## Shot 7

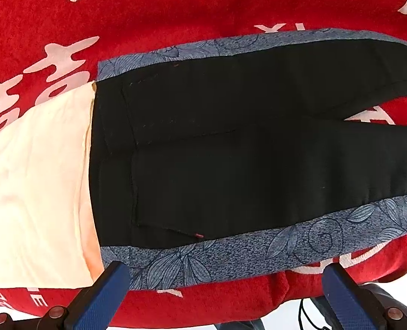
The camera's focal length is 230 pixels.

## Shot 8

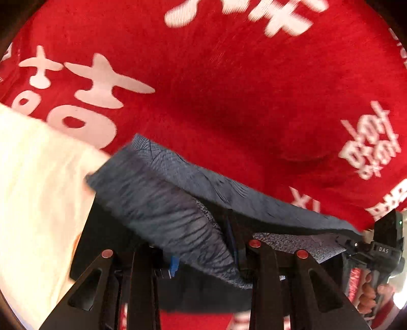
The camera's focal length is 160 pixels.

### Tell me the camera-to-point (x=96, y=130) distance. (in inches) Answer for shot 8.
7.9

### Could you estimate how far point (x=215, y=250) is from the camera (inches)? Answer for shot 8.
3.2

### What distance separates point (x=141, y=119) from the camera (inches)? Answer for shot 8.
8.8

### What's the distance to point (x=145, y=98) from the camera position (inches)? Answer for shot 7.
11.6

